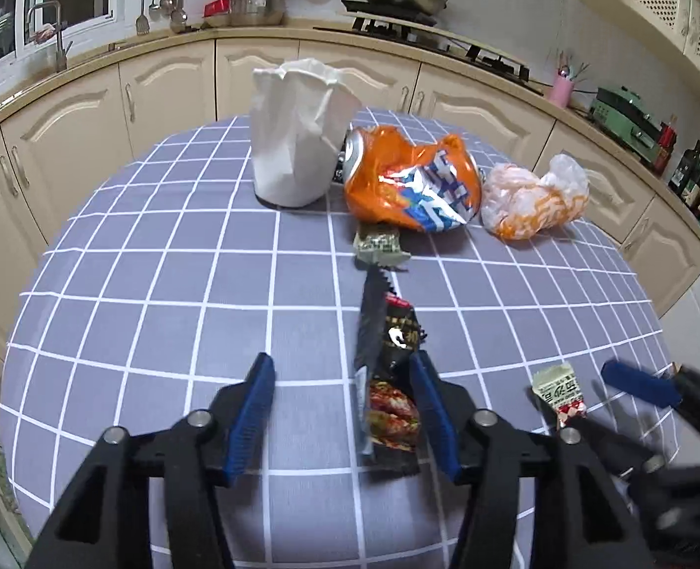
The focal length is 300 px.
Tell me the distance between the spot at 197,355 and the spot at 468,470. Measure in millimeters.
115 mm

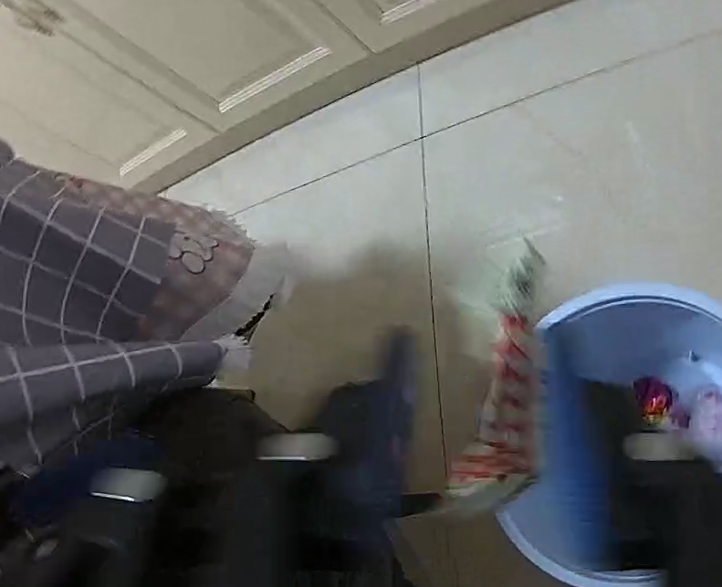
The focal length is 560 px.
Tell me the distance between the spot at 490,205 and the spot at 33,5. Measure in millimeters.
856 mm

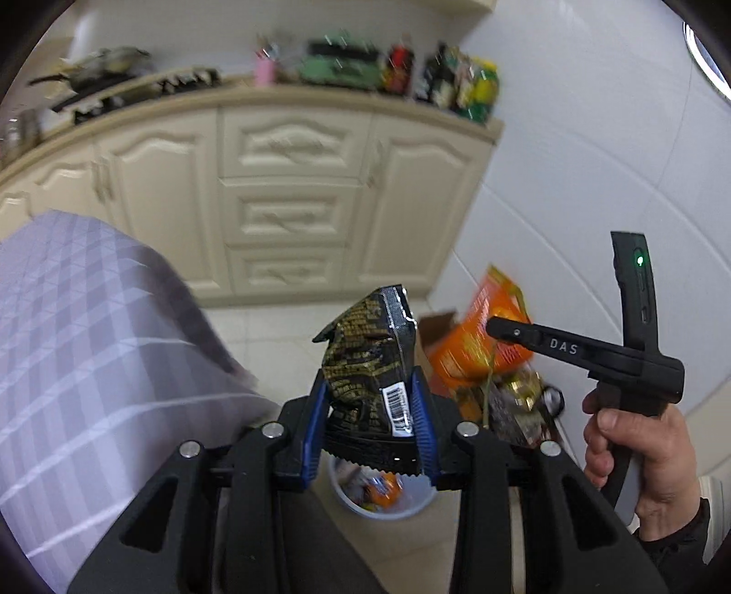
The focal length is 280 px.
Tell me the distance between the spot at 536,177 and the spot at 172,394. Measure in millimeters.
860 mm

